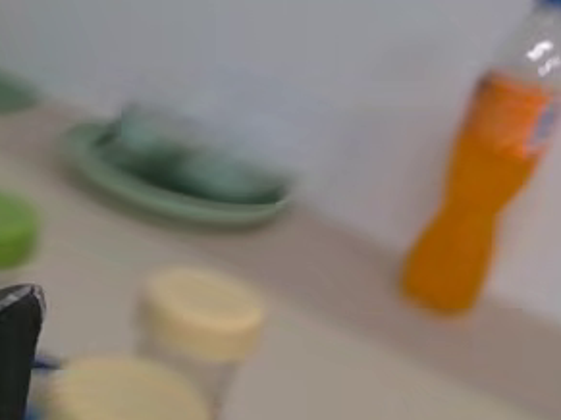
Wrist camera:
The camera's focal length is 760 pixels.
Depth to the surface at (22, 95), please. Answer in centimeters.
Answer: approx. 77.9 centimeters
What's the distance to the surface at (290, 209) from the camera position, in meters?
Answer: approx. 0.692 meters
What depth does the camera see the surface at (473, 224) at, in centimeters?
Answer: approx. 56.4 centimeters
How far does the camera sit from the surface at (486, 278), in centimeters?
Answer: approx. 58.5 centimeters
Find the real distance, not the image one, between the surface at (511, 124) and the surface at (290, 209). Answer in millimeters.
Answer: approx. 225 millimeters
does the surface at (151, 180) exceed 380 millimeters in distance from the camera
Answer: yep
